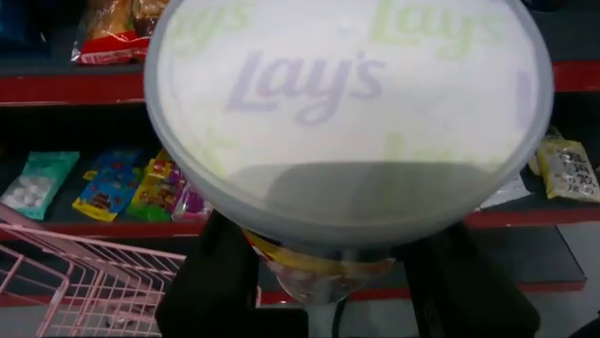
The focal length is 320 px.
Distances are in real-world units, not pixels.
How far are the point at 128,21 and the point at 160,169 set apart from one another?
0.448 metres

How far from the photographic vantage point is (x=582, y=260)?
1.187 m

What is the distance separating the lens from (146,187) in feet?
2.586

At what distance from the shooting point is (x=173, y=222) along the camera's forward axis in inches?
29.07

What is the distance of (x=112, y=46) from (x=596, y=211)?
1.084 m

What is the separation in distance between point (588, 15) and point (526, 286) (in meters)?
0.935

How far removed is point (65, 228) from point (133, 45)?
21.14 inches

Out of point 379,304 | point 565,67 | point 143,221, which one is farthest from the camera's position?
point 379,304

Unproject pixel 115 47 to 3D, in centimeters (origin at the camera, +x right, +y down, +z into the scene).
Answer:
(-25.7, -16.9, 44.4)

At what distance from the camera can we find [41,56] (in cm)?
47.6

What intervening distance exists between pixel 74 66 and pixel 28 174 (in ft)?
1.765

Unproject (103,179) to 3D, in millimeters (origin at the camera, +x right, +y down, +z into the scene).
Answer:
(-491, 27, 798)

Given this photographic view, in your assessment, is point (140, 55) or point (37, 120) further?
point (37, 120)

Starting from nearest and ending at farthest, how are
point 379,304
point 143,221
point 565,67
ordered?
point 565,67, point 143,221, point 379,304

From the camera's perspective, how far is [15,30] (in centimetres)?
46.2

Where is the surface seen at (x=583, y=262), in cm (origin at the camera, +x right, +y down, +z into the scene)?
(108.1, 35.6, 118.4)

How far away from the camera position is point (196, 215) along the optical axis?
2.420ft

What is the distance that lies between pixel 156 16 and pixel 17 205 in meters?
0.634

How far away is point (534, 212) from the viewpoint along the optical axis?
75.4 cm

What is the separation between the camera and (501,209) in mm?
748

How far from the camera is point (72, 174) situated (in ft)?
2.730

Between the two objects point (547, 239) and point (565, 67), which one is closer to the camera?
point (565, 67)

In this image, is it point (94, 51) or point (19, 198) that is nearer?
point (94, 51)
